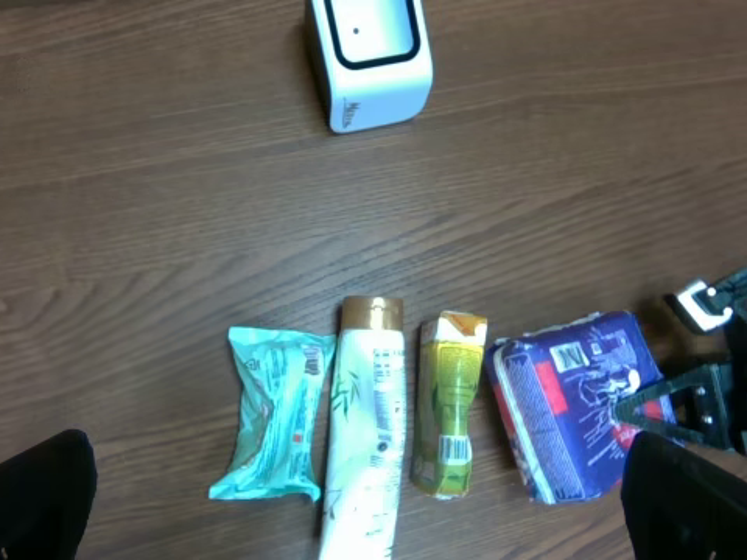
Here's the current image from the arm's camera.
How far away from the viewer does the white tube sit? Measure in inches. 14.6 inches
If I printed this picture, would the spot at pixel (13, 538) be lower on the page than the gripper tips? yes
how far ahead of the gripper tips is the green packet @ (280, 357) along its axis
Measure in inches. 9.8 inches
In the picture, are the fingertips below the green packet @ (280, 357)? yes
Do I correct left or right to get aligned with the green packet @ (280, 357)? left
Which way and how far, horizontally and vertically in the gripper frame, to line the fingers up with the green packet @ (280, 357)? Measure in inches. 2.1 inches left and 5.8 inches down
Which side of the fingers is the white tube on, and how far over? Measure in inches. 0.5 inches right
